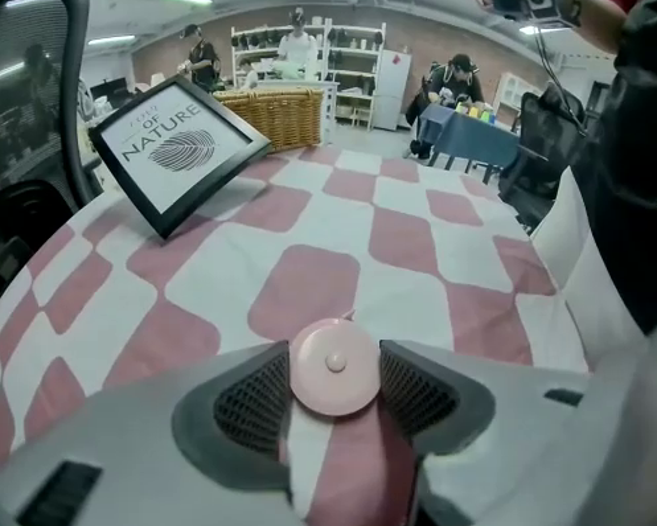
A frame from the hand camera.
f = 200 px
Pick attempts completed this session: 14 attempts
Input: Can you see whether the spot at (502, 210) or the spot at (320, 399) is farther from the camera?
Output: The spot at (502, 210).
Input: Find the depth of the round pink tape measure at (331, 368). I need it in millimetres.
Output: 111 mm.
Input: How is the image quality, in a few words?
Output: Wide-angle distortion, slightly soft, indoor lighting
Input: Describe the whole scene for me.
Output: A gripper reaches over a table covered with a pink and white checkered cloth, where a black picture frame leans near a wicker basket. Behind it is a large indoor room with other tables, office chairs and white shelves against a brown wall. Several people are at work in the background.
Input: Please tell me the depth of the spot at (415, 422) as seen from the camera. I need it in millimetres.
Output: 80 mm.
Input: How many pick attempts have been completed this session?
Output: 14 attempts
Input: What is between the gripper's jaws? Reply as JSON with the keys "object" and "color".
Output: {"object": "round disc-shaped item with a small button in the center", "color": "pink"}
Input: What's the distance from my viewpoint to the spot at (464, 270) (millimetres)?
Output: 159 mm.
